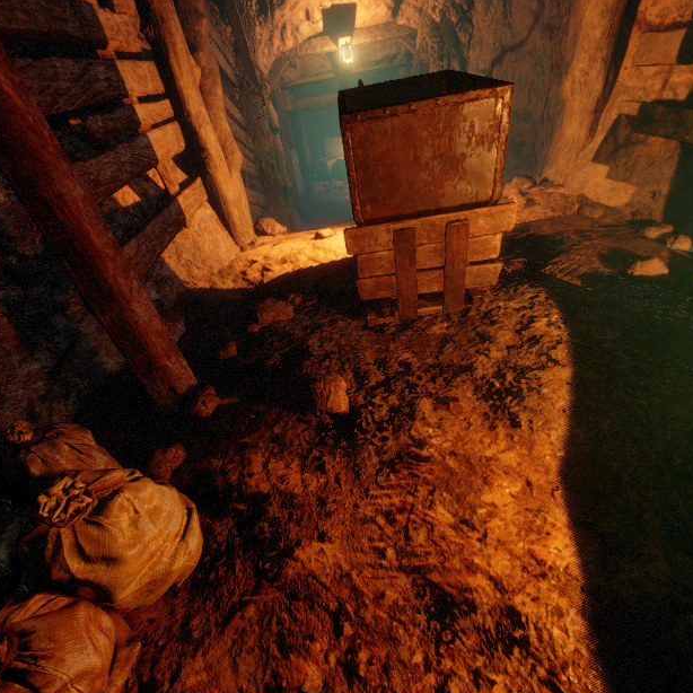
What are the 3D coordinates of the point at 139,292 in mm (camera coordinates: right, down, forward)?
(-1250, -325, 2168)

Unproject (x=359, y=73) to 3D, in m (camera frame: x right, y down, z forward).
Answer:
(0.37, -7.93, 10.36)

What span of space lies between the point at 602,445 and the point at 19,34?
3704 mm

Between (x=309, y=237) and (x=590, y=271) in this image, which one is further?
(x=309, y=237)

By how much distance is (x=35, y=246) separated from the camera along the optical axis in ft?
8.13

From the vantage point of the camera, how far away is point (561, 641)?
1.42 m

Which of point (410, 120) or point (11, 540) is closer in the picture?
point (11, 540)

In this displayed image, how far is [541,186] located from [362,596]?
188 inches

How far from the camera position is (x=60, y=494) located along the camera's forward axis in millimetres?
1293

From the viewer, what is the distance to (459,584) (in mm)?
1588

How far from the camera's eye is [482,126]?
2.22m

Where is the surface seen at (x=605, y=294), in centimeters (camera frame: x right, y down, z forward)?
(196, -40, 274)

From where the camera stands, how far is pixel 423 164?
92.4 inches

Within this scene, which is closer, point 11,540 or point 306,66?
point 11,540

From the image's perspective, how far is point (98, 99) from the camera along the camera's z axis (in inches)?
94.6

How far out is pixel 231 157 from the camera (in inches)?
172

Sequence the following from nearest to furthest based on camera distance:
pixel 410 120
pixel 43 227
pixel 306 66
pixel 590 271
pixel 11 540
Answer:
pixel 11 540
pixel 43 227
pixel 410 120
pixel 590 271
pixel 306 66

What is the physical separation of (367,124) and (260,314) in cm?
164

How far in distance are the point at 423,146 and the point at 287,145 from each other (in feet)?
34.7

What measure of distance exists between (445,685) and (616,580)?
832 mm

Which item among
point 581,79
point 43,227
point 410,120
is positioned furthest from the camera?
point 581,79

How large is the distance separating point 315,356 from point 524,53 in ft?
22.5

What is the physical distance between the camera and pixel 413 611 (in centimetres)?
155
